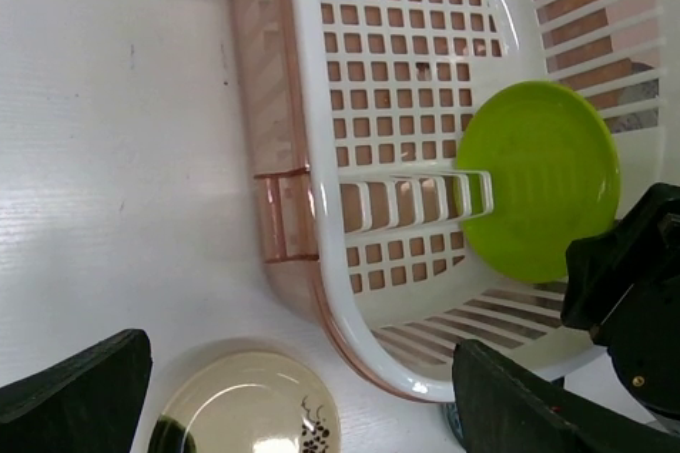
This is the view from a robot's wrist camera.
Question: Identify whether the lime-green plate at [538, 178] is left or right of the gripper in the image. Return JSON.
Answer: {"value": "right"}

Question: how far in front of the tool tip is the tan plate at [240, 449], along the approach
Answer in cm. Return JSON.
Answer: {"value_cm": 9.0}

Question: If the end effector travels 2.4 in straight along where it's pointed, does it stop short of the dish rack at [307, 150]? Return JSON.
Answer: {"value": true}

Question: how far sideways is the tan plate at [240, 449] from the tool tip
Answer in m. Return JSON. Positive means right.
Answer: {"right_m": -0.056}

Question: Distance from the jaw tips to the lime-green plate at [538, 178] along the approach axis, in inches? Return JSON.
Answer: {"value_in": 9.9}

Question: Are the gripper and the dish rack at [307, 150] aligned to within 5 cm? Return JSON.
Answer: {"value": true}

